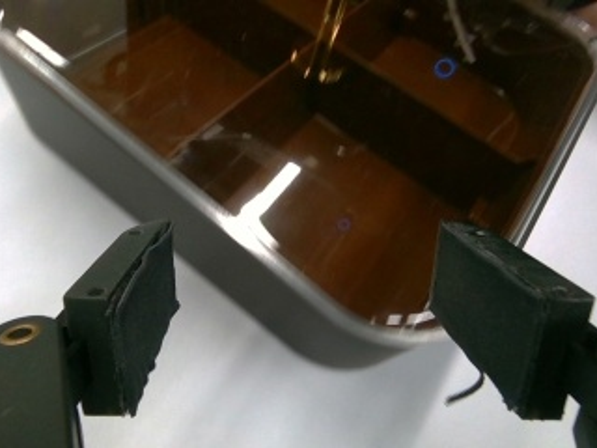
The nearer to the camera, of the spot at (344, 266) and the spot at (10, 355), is the spot at (10, 355).
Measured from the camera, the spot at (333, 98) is two hundred fifty-nine millimetres away.
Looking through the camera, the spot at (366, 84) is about two hundred forty-five millimetres away.
